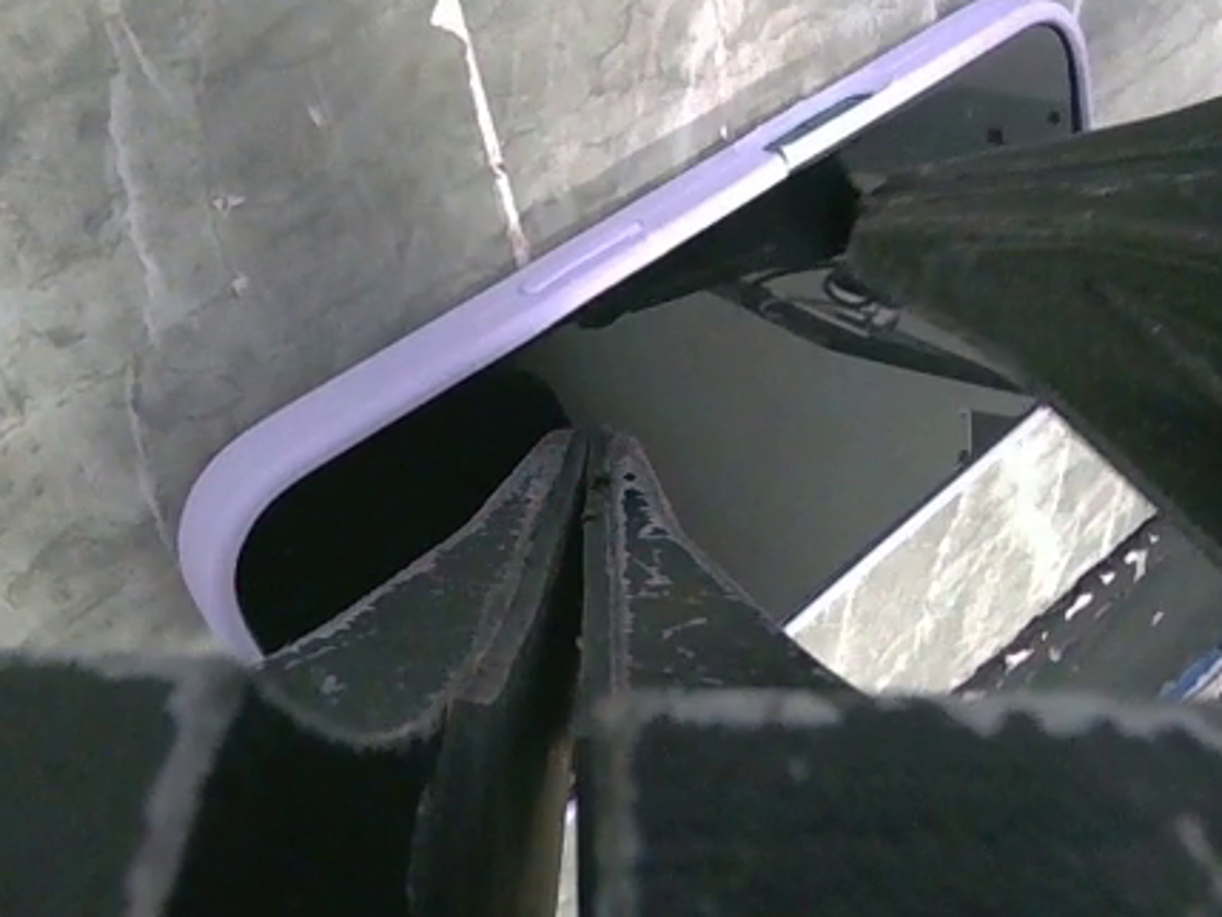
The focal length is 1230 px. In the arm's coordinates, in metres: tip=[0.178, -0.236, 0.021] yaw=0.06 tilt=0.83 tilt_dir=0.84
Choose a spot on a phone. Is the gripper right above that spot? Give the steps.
Phone: pixel (690, 331)
Going straight down, the gripper lands at: (513, 410)
Error right in the image ≈ 0.024 m
Error up in the image ≈ 0.008 m
Image right, in the arm's axes = (cos(yaw), sin(yaw)) = (cos(0.06), sin(0.06)) = (0.998, 0.060)
Image up, in the arm's axes = (-sin(yaw), cos(yaw)) = (-0.060, 0.998)
Move = error right × image right + error up × image up = 0.024 × (0.998, 0.060) + 0.008 × (-0.060, 0.998) = (0.023, 0.009) m
New position = tip + move = (0.178, -0.236) + (0.023, 0.009) = (0.201, -0.227) m
Distance to move = √(0.023² + 0.009²) = 0.025 m
Lined up (within 0.02 m)? 0.025 ≥ 0.02, so no
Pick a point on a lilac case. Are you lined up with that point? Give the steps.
Lilac case: pixel (488, 328)
Going straight down, the gripper lands at: (513, 410)
Error right in the image ≈ -0.008 m
Error up in the image ≈ 0.016 m
Image right, in the arm's axes = (cos(yaw), sin(yaw)) = (cos(0.06), sin(0.06)) = (0.998, 0.060)
Image up, in the arm's axes = (-sin(yaw), cos(yaw)) = (-0.060, 0.998)
Move = error right × image right + error up × image up = -0.008 × (0.998, 0.060) + 0.016 × (-0.060, 0.998) = (-0.009, 0.015) m
New position = tip + move = (0.178, -0.236) + (-0.009, 0.015) = (0.169, -0.221) m
Distance to move = √((-0.009)² + 0.015²) = 0.017 m
Lined up (within 0.02 m)? 0.017 < 0.02, so yes
